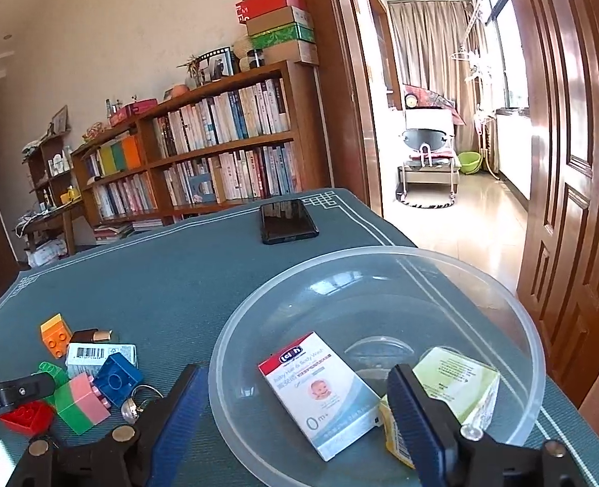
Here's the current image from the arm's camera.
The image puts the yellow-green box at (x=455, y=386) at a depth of 13.2 cm.
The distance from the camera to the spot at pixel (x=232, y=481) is 14.5 cm.
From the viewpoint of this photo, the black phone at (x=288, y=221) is 47.7 cm away.
